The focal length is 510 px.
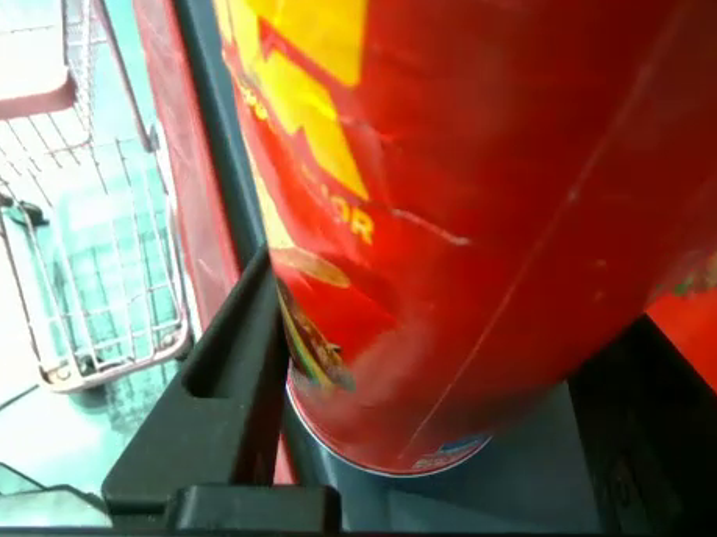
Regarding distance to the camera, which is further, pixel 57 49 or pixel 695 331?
pixel 57 49

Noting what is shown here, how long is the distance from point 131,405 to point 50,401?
166 mm

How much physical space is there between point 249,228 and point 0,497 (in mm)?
822

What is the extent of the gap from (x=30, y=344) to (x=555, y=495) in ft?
3.763

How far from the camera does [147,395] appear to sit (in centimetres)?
106.7

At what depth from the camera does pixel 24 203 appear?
4.036 ft

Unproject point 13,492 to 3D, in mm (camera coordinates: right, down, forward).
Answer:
(-541, 352, 822)

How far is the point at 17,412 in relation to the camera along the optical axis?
105.2 cm

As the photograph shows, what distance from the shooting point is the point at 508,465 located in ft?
0.530

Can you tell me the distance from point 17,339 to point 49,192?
0.385 m

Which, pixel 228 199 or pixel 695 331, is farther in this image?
pixel 228 199

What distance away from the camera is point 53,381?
0.996 meters

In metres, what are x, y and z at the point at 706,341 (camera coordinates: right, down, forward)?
(0.108, 0.023, 0.155)

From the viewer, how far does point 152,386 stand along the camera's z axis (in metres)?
1.078

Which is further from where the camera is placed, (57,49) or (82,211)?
(82,211)

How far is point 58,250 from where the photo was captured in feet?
3.990

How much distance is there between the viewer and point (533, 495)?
157 millimetres

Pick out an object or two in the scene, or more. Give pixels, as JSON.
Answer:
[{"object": "red can", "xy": [506, 219]}]
